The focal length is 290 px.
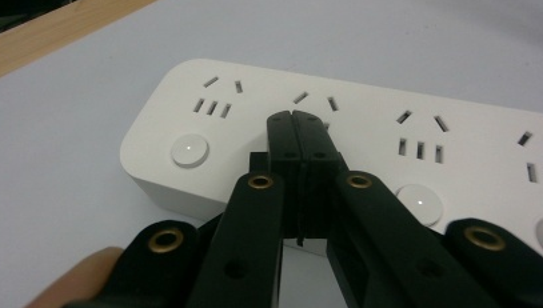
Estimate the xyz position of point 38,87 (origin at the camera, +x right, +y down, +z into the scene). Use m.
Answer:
(-0.153, -0.044, 0.186)

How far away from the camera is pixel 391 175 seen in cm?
10.1

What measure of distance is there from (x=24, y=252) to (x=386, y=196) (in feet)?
0.499

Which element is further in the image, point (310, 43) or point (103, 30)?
point (103, 30)

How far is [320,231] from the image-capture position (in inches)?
3.46

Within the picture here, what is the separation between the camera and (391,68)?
17.0 cm

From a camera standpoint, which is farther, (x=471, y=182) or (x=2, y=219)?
(x=2, y=219)

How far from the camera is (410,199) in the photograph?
0.095 metres

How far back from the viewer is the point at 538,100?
151mm

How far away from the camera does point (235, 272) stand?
0.054 m

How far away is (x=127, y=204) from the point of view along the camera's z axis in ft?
0.446

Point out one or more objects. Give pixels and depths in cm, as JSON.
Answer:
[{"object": "power strip", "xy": [367, 126], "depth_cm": 11.3}]

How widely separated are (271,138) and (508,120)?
92 millimetres

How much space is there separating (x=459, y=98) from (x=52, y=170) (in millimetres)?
220

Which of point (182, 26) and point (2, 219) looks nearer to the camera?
point (2, 219)

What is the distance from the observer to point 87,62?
7.69 inches

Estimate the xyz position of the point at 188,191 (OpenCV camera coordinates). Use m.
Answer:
(-0.030, 0.013, 0.104)

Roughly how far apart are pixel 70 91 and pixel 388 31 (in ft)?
0.686
